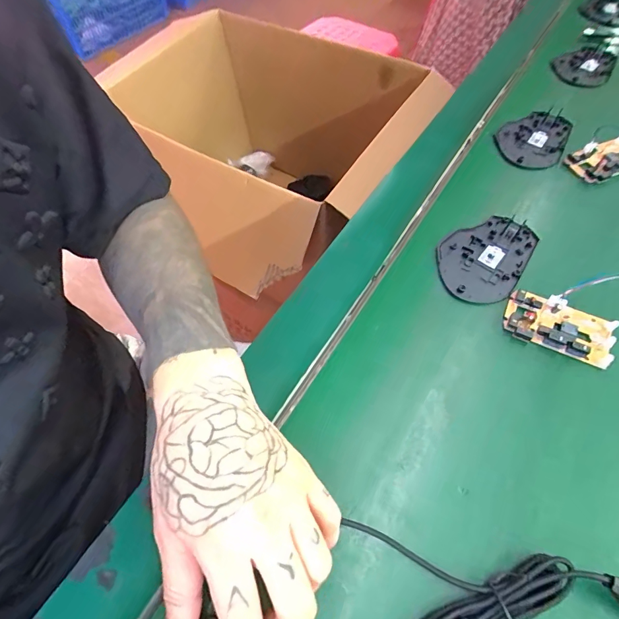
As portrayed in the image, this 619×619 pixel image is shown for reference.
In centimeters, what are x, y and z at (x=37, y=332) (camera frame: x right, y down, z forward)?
(-18.4, 1.6, 26.6)

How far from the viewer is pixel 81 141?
255mm

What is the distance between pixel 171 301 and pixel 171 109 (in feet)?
3.871

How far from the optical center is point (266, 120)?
41.43 inches

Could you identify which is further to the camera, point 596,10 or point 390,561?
point 596,10

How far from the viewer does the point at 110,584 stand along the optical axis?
0.759 feet

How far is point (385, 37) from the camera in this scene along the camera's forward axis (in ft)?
4.211

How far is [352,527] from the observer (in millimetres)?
247

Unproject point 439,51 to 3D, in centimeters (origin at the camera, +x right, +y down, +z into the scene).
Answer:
(39.0, -77.6, 118.4)

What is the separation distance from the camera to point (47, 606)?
222mm

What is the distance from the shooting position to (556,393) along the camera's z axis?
297mm

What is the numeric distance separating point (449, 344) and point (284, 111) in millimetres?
869

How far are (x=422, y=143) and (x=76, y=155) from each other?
351mm

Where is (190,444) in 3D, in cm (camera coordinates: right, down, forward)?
(-6.2, 7.1, 20.6)

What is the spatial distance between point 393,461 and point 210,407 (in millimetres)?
137

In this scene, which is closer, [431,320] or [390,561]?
[390,561]

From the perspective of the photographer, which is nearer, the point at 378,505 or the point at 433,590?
the point at 433,590

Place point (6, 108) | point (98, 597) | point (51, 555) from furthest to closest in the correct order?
point (51, 555) > point (98, 597) > point (6, 108)

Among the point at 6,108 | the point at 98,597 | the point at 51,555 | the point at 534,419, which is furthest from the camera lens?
the point at 51,555

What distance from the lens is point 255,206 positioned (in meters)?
0.632

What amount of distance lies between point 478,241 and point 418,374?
14.8 cm

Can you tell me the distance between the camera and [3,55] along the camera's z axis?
191 mm

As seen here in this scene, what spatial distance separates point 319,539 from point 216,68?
1.158 metres
